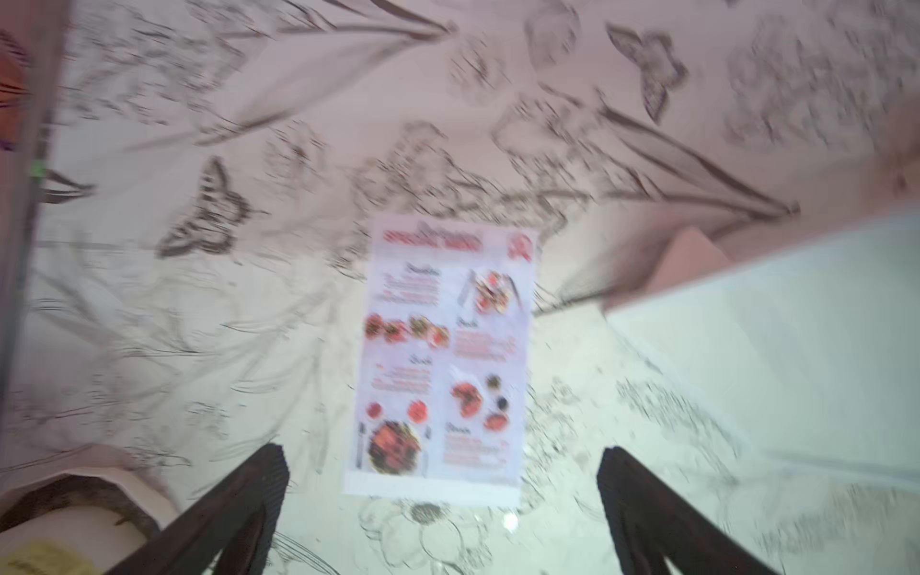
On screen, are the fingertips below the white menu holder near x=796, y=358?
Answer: Yes.
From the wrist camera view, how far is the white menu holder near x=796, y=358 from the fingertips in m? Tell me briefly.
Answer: 0.218 m away.
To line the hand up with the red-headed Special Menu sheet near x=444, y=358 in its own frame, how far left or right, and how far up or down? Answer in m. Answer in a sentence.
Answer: It's 0.002 m to the left and 0.081 m down in the gripper's frame.
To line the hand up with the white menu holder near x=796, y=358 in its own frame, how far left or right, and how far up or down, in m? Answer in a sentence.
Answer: It's 0.199 m to the right and 0.031 m down in the gripper's frame.
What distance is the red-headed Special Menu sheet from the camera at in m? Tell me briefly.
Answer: About 0.261 m from the camera.
